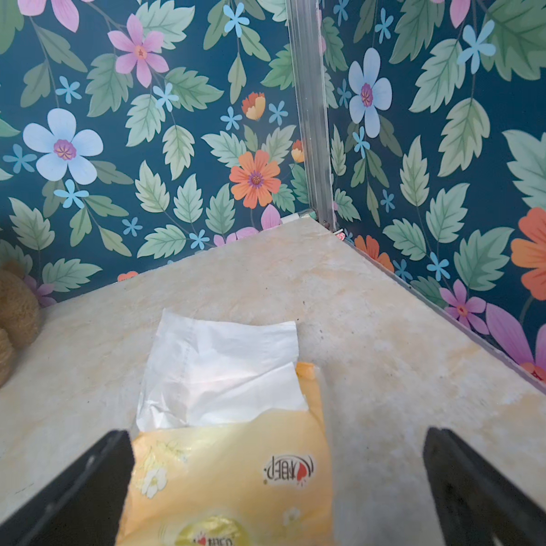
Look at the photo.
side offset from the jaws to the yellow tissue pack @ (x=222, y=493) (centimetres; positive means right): -2.6
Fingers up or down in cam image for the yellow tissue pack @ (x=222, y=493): down
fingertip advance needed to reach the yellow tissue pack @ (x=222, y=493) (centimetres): 2.9
